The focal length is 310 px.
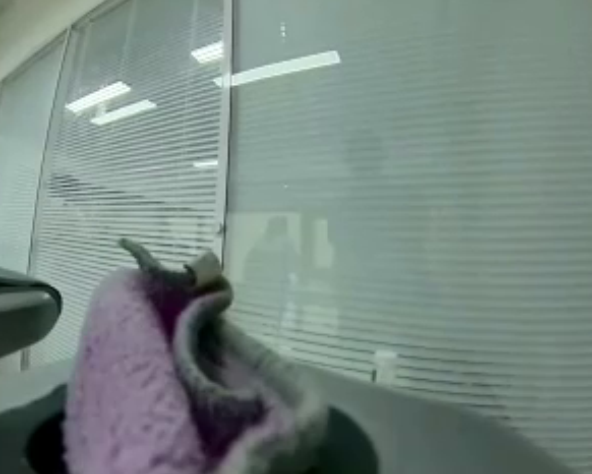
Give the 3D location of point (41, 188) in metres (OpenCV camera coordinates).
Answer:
(-1.231, -0.223, 1.150)

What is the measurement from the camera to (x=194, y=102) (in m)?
0.886

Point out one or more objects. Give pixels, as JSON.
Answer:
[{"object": "cloth", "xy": [155, 430]}]

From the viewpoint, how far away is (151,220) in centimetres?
90.8

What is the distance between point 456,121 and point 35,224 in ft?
5.603

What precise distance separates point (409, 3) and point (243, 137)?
0.574 m

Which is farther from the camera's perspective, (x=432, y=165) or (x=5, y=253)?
(x=5, y=253)

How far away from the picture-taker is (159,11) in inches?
38.35

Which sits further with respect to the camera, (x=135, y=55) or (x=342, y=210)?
(x=135, y=55)

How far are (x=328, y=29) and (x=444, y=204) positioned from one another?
0.533m

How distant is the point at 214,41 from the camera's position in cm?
87.3

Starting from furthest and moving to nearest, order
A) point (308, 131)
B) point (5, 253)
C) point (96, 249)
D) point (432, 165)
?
point (5, 253) → point (96, 249) → point (308, 131) → point (432, 165)

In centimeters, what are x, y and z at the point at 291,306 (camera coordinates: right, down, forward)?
(-0.6, 16.6, 76.7)

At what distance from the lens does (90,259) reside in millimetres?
991

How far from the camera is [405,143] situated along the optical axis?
70.8 cm

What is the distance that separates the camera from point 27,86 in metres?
1.330

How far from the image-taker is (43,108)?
122.0 centimetres

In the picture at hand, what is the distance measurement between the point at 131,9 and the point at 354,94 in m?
1.139
